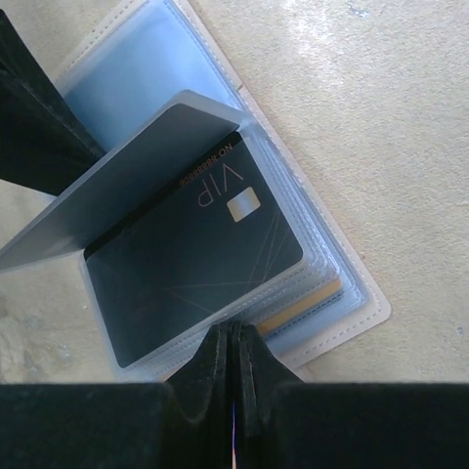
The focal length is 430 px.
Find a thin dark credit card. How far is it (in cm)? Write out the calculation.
Location: (205, 243)
Edges: (150, 202), (216, 311)
Size in the image = √((216 - 150)² + (311 - 202)²) = 127 px
Real size ≈ 4.8 cm
Distance from the camera = focal length · real size / size in the image = 430 · 4.8 / 127 = 16.3 cm
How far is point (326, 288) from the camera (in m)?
0.144
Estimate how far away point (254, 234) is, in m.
0.142
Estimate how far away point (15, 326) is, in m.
0.218
